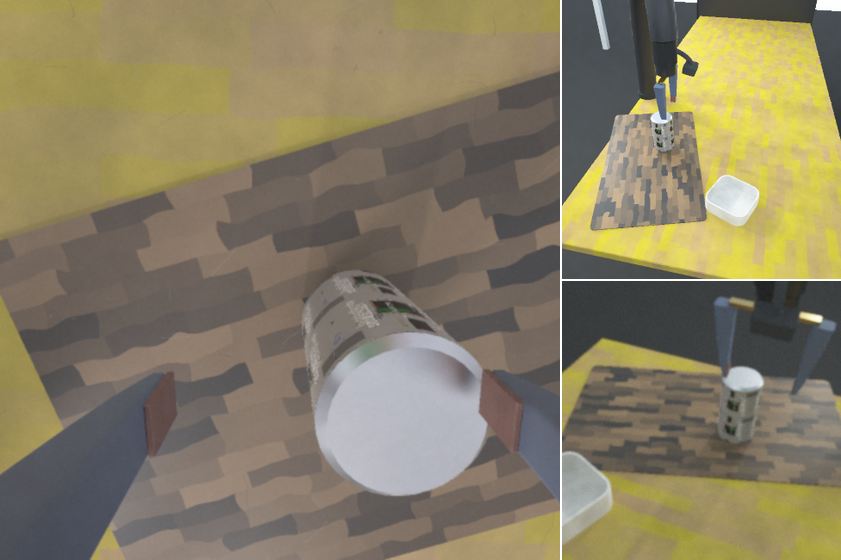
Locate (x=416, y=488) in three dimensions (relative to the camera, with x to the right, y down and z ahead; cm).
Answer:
(5.1, 7.7, 15.3)

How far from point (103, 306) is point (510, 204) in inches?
10.19

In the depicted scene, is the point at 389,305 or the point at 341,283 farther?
the point at 341,283

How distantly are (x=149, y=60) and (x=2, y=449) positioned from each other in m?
0.27

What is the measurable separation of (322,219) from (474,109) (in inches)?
4.26

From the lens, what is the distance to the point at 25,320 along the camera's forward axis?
268mm

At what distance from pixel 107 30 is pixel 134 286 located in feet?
0.47

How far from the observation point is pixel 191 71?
0.782 ft

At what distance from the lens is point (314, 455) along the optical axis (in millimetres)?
287

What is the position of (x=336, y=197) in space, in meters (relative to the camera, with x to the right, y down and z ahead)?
(0.034, -0.049, 0.250)

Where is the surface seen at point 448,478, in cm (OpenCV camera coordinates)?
(6.2, 7.3, 15.2)

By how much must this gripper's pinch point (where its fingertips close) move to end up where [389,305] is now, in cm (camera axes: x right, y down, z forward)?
(3.1, -2.6, 3.9)

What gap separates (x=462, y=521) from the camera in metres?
0.30

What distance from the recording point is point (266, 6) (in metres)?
0.23

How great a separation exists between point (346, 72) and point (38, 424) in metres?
0.29

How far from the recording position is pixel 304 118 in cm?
24.3

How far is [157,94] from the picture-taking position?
24.1 cm

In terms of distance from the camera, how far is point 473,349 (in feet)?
0.89

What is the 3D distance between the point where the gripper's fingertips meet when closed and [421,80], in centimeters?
19.3

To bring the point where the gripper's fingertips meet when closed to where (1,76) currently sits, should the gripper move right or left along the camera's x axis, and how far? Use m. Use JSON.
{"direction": "left", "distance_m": 0.170}

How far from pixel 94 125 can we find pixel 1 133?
0.05 m

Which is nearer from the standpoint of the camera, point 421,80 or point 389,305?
point 389,305

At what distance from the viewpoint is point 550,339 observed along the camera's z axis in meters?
0.27
